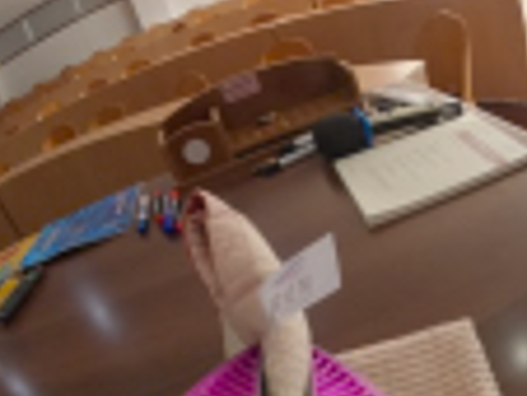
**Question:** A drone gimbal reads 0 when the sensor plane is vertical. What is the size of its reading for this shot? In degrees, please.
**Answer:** 29

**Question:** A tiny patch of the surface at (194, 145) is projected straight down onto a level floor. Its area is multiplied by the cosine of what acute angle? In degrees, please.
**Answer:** 79

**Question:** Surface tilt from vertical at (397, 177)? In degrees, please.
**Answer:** 89

